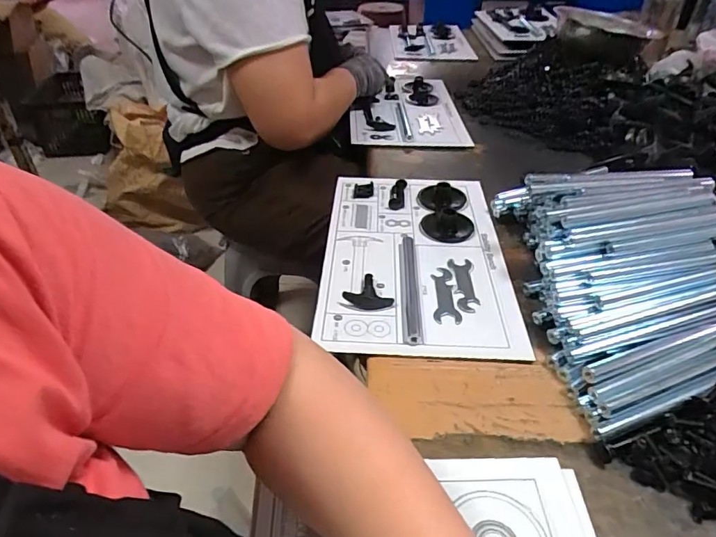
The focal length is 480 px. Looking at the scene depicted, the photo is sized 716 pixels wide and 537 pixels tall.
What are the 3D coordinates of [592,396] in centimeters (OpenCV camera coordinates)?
(20.9, 11.4, 42.9)

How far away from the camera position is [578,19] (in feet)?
3.288

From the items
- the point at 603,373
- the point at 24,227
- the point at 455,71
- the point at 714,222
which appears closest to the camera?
the point at 24,227

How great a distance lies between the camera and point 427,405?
44.2 cm

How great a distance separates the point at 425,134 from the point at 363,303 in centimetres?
52.9

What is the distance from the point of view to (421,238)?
25.66 inches

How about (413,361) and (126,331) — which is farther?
(413,361)

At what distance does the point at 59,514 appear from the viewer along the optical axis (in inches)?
6.80

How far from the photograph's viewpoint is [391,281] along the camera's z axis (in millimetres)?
570

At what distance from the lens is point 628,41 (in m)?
0.910

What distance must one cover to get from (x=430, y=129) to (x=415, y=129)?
42 millimetres

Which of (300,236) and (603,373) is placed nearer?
(603,373)

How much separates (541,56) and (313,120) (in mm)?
548

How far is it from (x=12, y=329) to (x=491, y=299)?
0.474m

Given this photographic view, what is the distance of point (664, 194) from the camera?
1.845 feet

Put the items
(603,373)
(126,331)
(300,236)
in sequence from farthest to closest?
(300,236) → (603,373) → (126,331)

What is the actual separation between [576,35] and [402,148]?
449 millimetres

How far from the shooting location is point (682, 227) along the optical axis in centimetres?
53.3

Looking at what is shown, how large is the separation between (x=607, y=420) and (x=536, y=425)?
0.188 feet

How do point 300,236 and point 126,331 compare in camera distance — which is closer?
point 126,331

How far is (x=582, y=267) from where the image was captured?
51.3cm

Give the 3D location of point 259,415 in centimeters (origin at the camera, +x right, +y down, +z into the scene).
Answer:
(-5.6, 8.3, 27.3)

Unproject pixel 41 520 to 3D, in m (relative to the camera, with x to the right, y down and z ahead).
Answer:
(-0.108, 0.086, 0.165)
